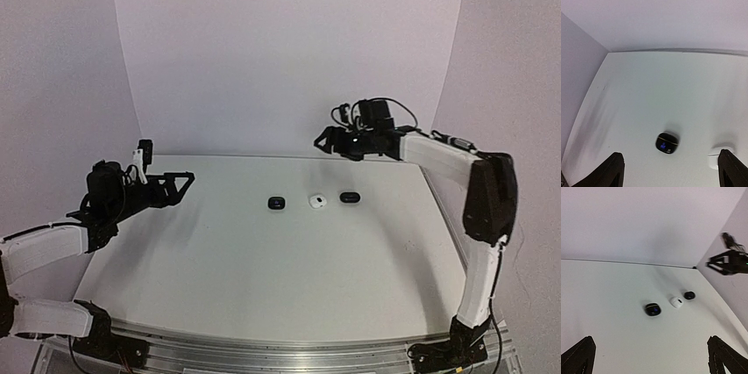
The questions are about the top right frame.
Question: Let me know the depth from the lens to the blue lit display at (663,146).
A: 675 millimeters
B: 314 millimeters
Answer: B

